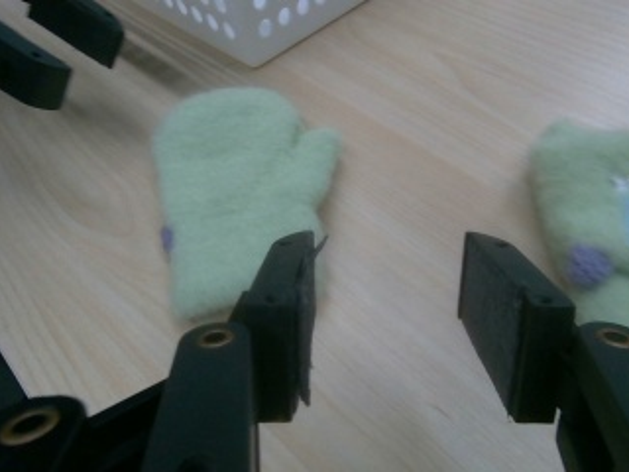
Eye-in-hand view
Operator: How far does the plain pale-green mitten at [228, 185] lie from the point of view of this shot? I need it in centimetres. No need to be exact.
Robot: 18 centimetres
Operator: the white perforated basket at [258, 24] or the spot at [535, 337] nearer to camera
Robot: the spot at [535, 337]
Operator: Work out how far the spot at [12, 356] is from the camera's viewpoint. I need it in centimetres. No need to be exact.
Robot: 17 centimetres
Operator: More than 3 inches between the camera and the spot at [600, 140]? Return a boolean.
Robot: true
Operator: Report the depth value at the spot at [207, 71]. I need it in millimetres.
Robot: 262 millimetres
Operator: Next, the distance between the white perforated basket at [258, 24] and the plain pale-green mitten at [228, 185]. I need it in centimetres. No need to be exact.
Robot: 11 centimetres
